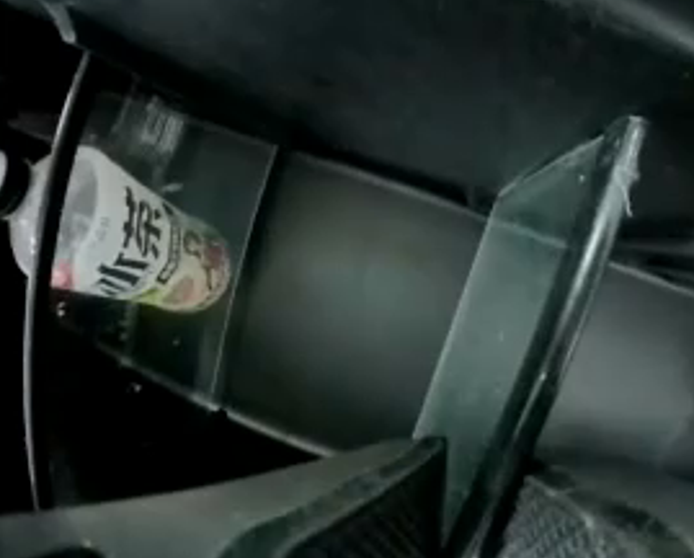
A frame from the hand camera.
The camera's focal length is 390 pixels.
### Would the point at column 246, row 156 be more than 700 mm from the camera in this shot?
No

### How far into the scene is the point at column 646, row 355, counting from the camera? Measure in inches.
Roughly 11.9 in from the viewpoint.

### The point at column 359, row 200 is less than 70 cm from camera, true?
Yes

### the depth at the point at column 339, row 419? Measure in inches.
I'd say 15.2 in.

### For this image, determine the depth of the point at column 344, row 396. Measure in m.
Somewhere near 0.383 m.

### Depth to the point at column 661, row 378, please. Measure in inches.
Around 11.9 in.

